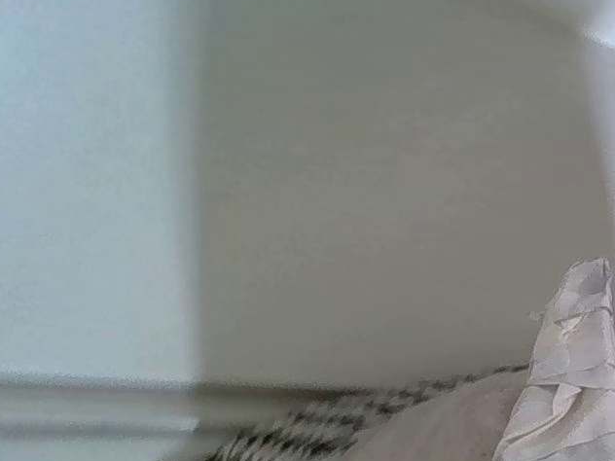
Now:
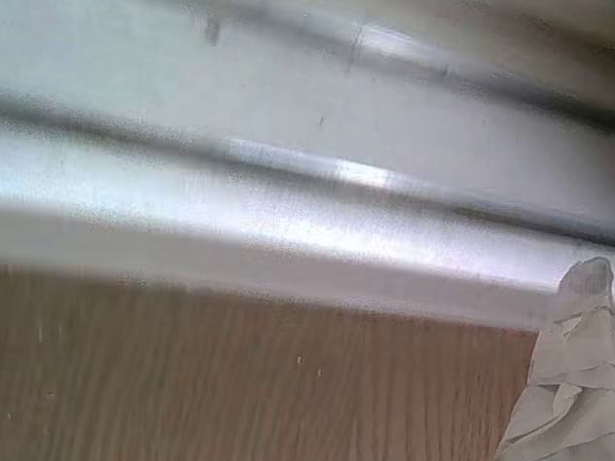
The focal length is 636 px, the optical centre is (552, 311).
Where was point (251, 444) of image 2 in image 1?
out of view
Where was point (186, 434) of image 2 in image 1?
out of view
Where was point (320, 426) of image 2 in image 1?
out of view
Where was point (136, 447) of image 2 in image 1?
out of view
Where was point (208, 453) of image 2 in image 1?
out of view
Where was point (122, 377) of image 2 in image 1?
out of view
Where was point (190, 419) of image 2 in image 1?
out of view
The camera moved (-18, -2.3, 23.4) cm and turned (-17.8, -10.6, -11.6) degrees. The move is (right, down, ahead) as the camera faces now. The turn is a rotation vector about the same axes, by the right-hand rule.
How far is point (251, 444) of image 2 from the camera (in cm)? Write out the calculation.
In image 1: out of view, so can't triangulate
Estimated depth: about 21.3 cm
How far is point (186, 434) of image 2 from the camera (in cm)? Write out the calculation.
In image 1: out of view, so can't triangulate
Estimated depth: about 20.5 cm
